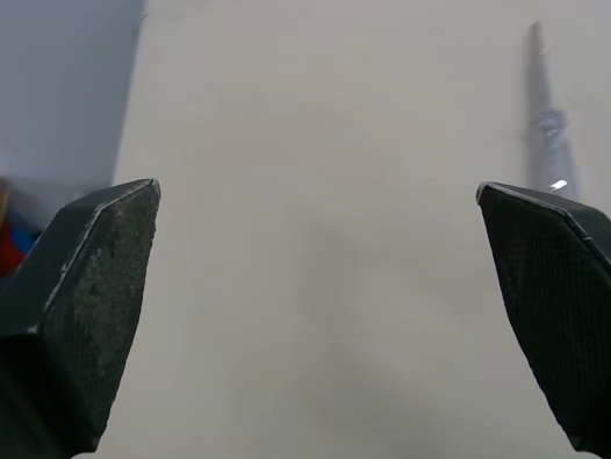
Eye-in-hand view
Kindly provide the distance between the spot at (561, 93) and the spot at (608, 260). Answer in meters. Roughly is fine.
About 0.16 m, straight-line.
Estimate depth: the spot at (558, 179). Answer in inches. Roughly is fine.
It's roughly 7 in from the lens.
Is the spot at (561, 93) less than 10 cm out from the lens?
No.
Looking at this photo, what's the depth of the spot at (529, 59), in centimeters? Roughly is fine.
21 cm or so.
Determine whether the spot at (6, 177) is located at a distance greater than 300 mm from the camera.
Yes.
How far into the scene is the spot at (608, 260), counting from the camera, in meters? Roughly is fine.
That's 0.06 m.
